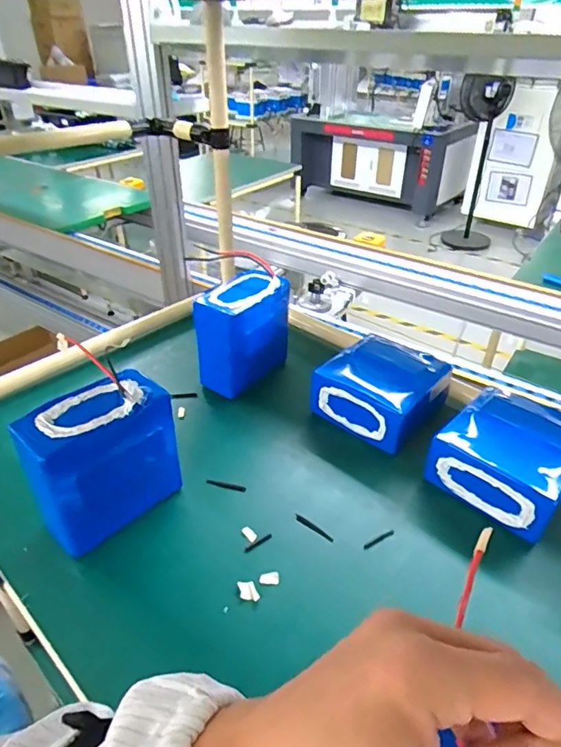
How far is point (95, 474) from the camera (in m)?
0.52
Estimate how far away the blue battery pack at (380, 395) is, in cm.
72.4
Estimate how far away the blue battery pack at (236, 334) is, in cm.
77.2
